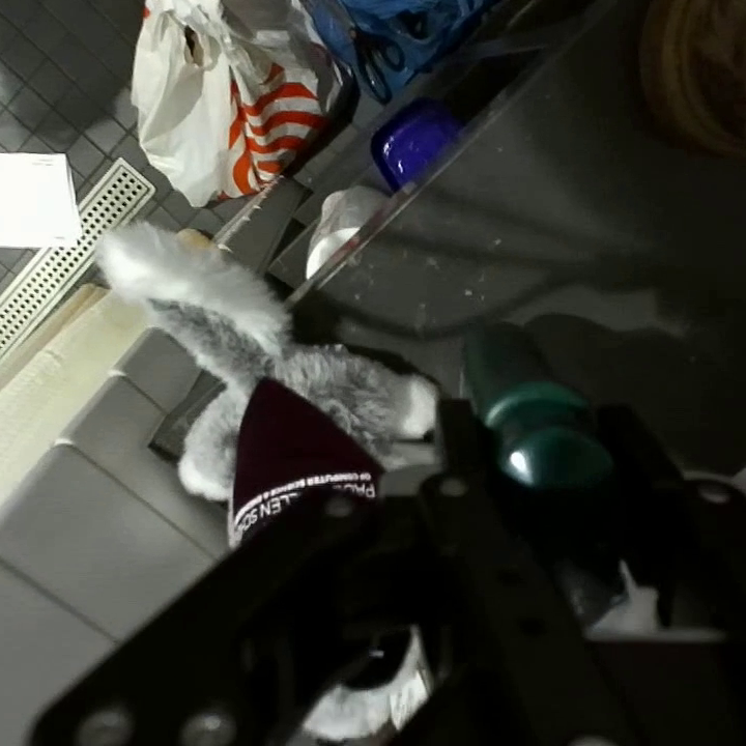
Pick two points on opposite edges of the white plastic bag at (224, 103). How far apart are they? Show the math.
Actual span ≈ 26.9 cm
Edge pixels: (134, 103), (333, 103)
Span in pixels = 333 - 134 = 199 px
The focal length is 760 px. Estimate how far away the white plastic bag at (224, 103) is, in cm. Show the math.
Depth = focal length * actual span / span in pixels = 760 * 26.9 / 199 = 102.7 cm
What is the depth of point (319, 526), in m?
0.11
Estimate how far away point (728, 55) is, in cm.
23.5
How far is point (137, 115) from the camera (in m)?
1.12
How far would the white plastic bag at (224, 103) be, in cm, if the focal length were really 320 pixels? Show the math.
Depth = focal length * actual span / span in pixels = 320 * 26.9 / 199 = 43.3 cm
